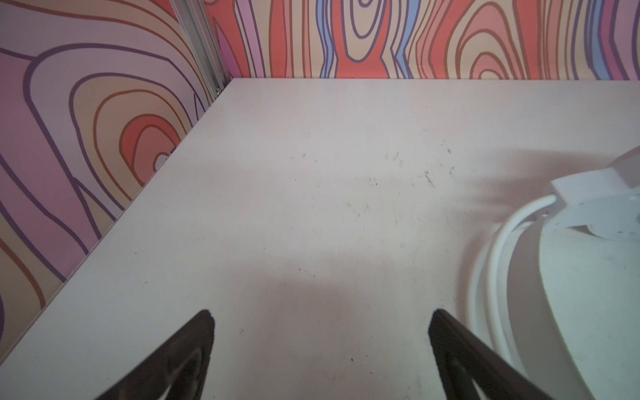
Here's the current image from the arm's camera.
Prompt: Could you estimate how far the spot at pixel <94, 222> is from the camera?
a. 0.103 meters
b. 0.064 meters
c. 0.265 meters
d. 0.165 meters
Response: c

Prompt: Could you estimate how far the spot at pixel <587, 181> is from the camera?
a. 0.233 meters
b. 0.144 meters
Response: b

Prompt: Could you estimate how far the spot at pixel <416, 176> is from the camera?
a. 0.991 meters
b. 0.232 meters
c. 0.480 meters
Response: b

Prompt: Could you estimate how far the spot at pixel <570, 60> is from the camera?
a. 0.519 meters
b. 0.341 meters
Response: b

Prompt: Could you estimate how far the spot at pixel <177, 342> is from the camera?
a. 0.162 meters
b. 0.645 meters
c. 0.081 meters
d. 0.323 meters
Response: c

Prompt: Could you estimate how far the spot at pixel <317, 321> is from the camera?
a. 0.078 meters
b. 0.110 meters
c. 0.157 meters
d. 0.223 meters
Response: c

